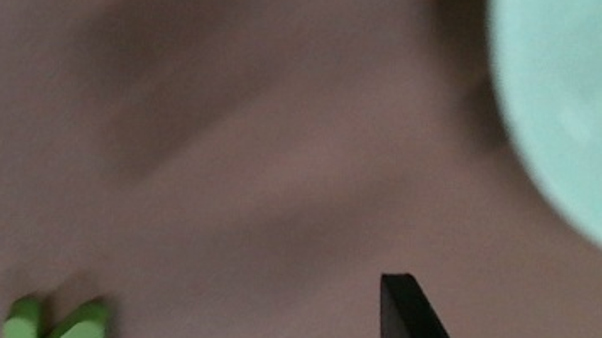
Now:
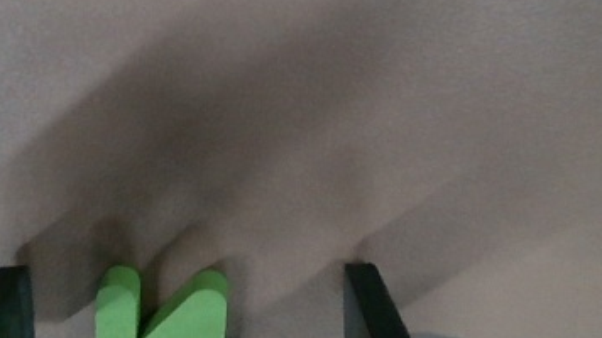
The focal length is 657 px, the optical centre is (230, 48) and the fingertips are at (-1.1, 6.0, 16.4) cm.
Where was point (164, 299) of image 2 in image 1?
[56, 324]
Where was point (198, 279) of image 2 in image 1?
[82, 311]
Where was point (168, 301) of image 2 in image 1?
[59, 325]
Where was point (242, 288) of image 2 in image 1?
[118, 314]
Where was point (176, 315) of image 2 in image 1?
[65, 337]
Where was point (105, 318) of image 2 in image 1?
out of view
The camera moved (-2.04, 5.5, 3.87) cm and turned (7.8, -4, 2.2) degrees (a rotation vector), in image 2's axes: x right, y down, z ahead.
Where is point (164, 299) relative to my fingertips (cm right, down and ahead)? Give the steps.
In image 1: (56, 324)
Lens distortion: small
With the camera's turn undone = (56, 324) rotated by (-7.8, 4, -2.2) degrees = (107, 437)
Parallax in y = 437 − 299 = 138 px
Pixels from centre = 437 − 48 = 389 px
Depth = (focal length × move down − pixels from centre × move ahead) / parallax = (657 × 5.5 − 389 × 3.87) / 138 = (3613.5 − 1505.43) / 138 = 2108.07 / 138 = 15.3 cm
Right of the camera = (x − centre x) × depth / focal length = (164 − 230) × 15.3 / 657 = -1.5 cm
Down from the camera = (y − centre y) × depth / focal length = (299 − 48) × 15.3 / 657 = 5.8 cm
Offset = (right, down, depth) − fingertips = (-1.5, 5.8, 15.3) − (-1.1, 6.0, 16.4) = (-0.4, -0.2, -1.1) cm
Between the fingers? yes
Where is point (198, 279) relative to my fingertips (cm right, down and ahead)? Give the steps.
In image 1: (82, 311)
Lens distortion: small
With the camera's turn undone = (82, 311) rotated by (-7.8, 4, -2.2) degrees = (134, 422)
Parallax in y = 422 − 279 = 143 px
Pixels from centre = 422 − 48 = 374 px
Depth = (focal length × move down − pixels from centre × move ahead) / parallax = (657 × 5.5 − 374 × 3.87) / 143 = (3613.5 − 1447.38) / 143 = 2166.12 / 143 = 15.1 cm
Right of the camera = (x − centre x) × depth / focal length = (198 − 230) × 15.1 / 657 = -0.7 cm
Down from the camera = (y − centre y) × depth / focal length = (279 − 48) × 15.1 / 657 = 5.3 cm
Offset = (right, down, depth) − fingertips = (-0.7, 5.3, 15.1) − (-1.1, 6.0, 16.4) = (0.4, -0.7, -1.3) cm
Between the fingers? yes
